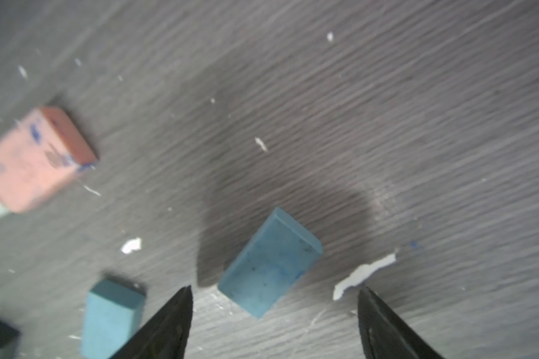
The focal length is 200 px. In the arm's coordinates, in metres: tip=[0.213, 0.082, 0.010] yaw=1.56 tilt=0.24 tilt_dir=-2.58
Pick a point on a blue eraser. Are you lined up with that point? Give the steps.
Blue eraser: pixel (283, 250)
Where the gripper would land: (281, 296)
Error right in the image ≈ 0.002 m
Error up in the image ≈ 0.027 m
Image right, in the arm's axes = (cos(yaw), sin(yaw)) = (cos(1.56), sin(1.56)) = (0.011, 1.000)
Image up, in the arm's axes = (-sin(yaw), cos(yaw)) = (-1.000, 0.011)
Move = error right × image right + error up × image up = 0.002 × (0.011, 1.000) + 0.027 × (-1.000, 0.011) = (-0.027, 0.002) m
Goal = tip + move = (0.213, 0.082) + (-0.027, 0.002) = (0.186, 0.084) m
Length of the move = √((-0.027)² + 0.002²) = 0.027 m
Lined up (within 0.02 m)? 0.027 ≥ 0.02, so no
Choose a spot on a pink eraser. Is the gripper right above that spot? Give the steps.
Pink eraser: pixel (46, 153)
Where the gripper would land: (281, 296)
Error right in the image ≈ -0.094 m
Error up in the image ≈ 0.063 m
Image right, in the arm's axes = (cos(yaw), sin(yaw)) = (cos(1.56), sin(1.56)) = (0.011, 1.000)
Image up, in the arm's axes = (-sin(yaw), cos(yaw)) = (-1.000, 0.011)
Move = error right × image right + error up × image up = -0.094 × (0.011, 1.000) + 0.063 × (-1.000, 0.011) = (-0.064, -0.093) m
Goal = tip + move = (0.213, 0.082) + (-0.064, -0.093) = (0.149, -0.011) m
Length of the move = √((-0.064)² + (-0.093)²) = 0.113 m
Lined up (within 0.02 m)? 0.113 ≥ 0.02, so no
